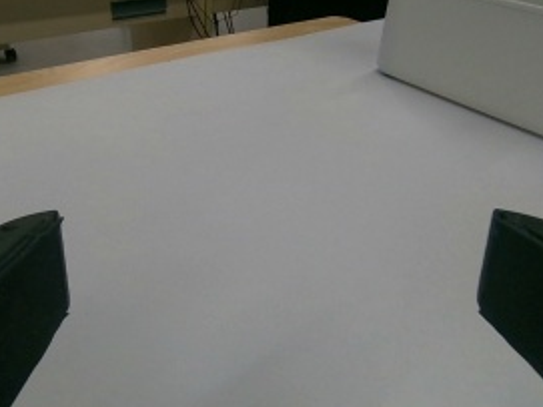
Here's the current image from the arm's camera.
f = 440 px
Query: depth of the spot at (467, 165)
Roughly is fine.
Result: Approximately 34 cm.
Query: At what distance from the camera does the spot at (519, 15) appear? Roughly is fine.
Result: 36 cm.
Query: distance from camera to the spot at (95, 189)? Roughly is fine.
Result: I'd estimate 26 cm.
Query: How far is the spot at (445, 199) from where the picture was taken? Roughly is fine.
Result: It's about 30 cm away.
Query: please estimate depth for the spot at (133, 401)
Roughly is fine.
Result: Somewhere near 16 cm.
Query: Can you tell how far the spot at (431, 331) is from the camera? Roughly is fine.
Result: Approximately 21 cm.
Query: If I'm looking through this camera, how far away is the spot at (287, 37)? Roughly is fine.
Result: Roughly 60 cm.
